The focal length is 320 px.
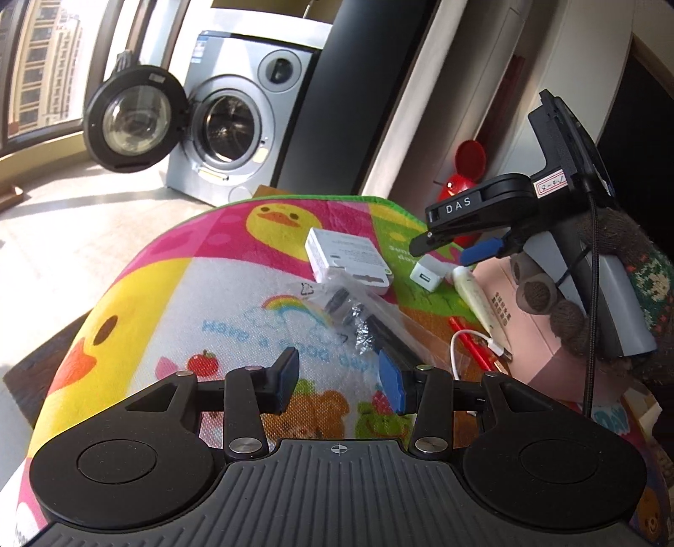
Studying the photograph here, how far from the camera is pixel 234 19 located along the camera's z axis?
97.8 centimetres

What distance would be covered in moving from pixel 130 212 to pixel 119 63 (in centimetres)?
95.0

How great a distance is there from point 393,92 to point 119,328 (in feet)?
3.80

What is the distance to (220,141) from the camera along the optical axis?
4.372 feet

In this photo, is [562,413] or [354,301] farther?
[354,301]

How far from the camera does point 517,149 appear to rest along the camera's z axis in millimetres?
1359

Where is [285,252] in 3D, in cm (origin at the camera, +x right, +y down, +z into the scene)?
(-5.0, -2.4, 29.6)

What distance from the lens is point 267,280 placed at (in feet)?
0.82

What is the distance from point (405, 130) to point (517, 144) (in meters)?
0.75

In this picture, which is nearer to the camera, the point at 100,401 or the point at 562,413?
the point at 562,413

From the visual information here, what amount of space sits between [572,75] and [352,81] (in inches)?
47.92

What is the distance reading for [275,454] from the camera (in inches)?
2.27

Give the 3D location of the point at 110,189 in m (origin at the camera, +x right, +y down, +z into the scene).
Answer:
(-1.148, -0.444, 1.249)

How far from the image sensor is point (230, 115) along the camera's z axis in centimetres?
125.3

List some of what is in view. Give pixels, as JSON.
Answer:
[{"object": "white cable", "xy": [496, 347]}]

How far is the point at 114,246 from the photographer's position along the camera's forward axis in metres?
0.97

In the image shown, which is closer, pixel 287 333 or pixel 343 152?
pixel 287 333

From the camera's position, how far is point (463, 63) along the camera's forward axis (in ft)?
3.48
